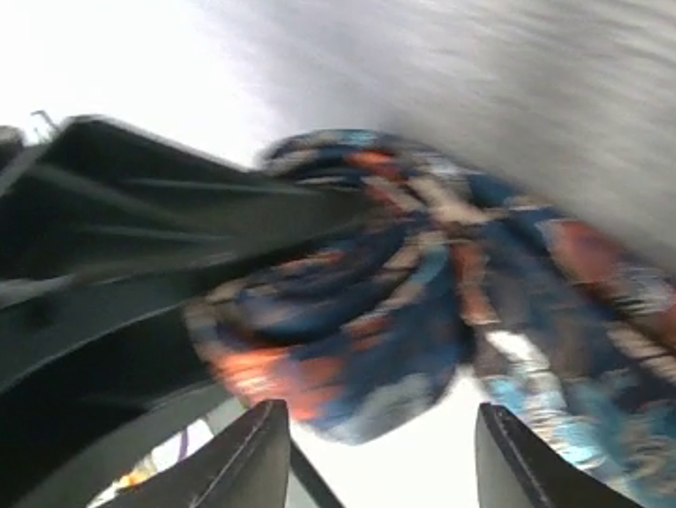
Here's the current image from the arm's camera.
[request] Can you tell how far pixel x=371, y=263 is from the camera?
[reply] 16.0 cm.
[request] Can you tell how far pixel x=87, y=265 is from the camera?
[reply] 16.1 cm.
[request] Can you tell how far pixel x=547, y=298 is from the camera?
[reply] 14.3 cm.
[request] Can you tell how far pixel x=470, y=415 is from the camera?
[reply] 20.7 cm.
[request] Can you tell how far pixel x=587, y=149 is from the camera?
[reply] 13.4 cm.
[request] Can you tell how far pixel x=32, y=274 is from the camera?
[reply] 16.1 cm.
